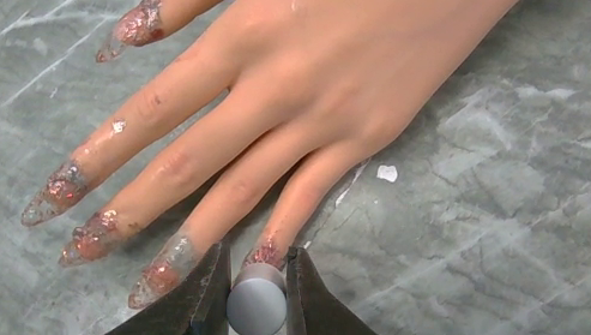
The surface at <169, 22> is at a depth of 175 millimeters.
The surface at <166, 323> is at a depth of 86 millimeters.
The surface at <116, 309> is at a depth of 197 millimeters.
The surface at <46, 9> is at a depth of 227 millimeters.
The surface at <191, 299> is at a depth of 99 millimeters.
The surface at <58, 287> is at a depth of 202 millimeters.
